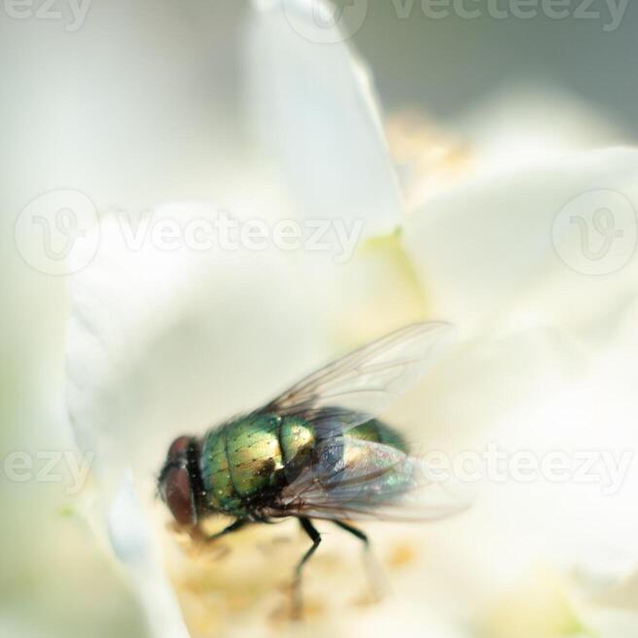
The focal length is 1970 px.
Can u tell how long the green fly is
A rough figure will do. Write numbers in words. Answer: one centimetre
Depth of the green fly from the viewer? A rough figure will do. Write numbers in words. Answer: seven centimetres
